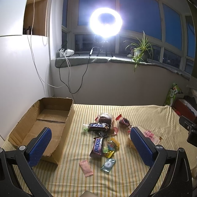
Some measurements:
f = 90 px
Operator: From where this photo was taken, how far away is the striped cloth @ (123, 174) in millimeters?
Robot: ~181 millimetres
Operator: From this vantage point, how far off is the spot at pixel (164, 102) in millimeters?
Robot: ~881 millimetres
Operator: Camera distance of the pink sachet @ (86, 166) in millimeters?
Robot: ~200 millimetres
Operator: how far away is the teal wrapped candy @ (108, 164) from the camera in this shot
(in millimeters)
Robot: ~206 millimetres
Operator: how far the pink sachet @ (86, 166) from the cardboard box @ (44, 121)
(in millimeters)
Robot: ~242 millimetres
